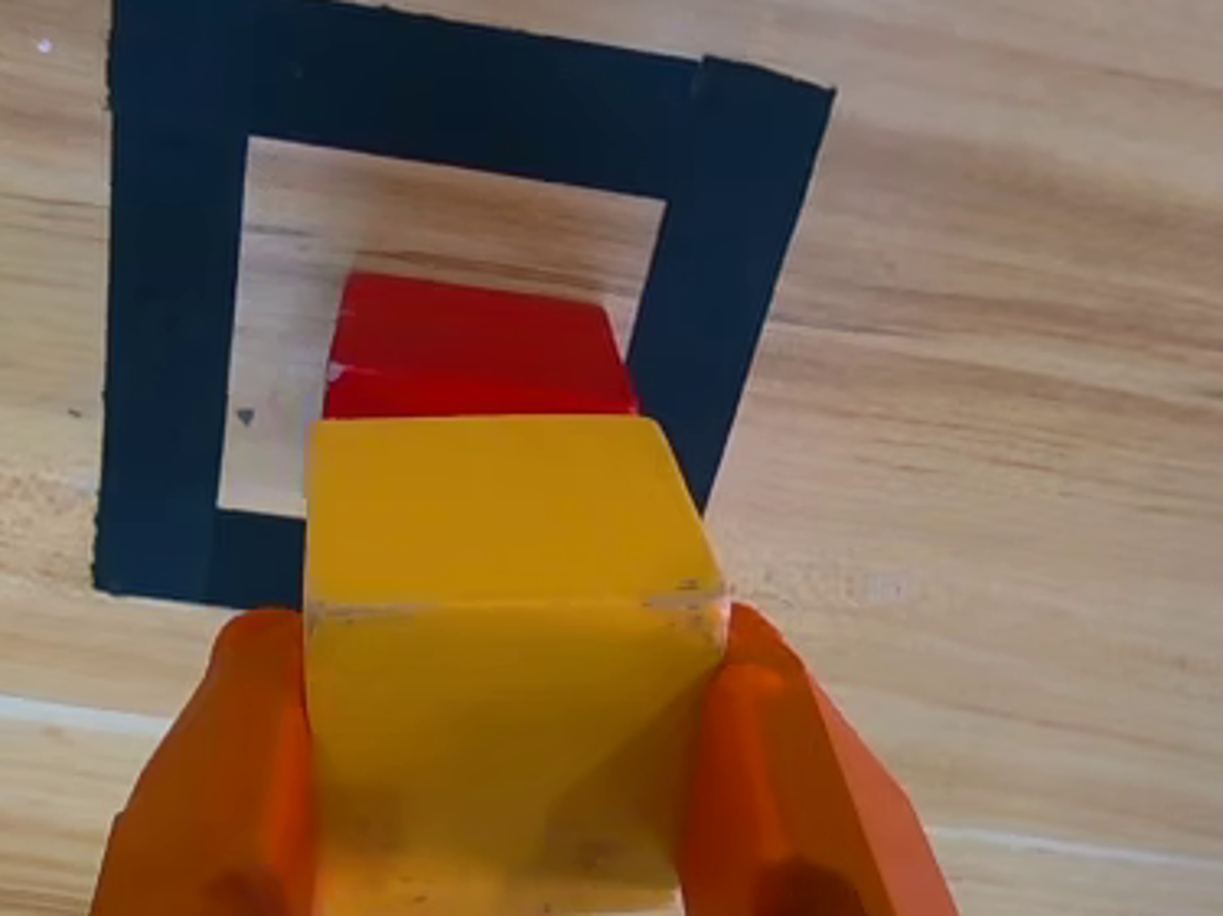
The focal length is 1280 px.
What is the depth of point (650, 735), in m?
0.130
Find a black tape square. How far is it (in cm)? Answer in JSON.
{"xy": [174, 259], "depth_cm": 19.6}
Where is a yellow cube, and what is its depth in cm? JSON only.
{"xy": [503, 643], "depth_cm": 12.3}
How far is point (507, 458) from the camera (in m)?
0.141
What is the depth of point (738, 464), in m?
0.213
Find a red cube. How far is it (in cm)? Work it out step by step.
Pixel: (481, 353)
Endpoints: (331, 345), (618, 345)
Span in pixels = 618 - 331 = 287 px
True span ≈ 4.2 cm
Depth = focal length * true span / span in pixels = 1280 * 4.2 / 287 = 18.7 cm
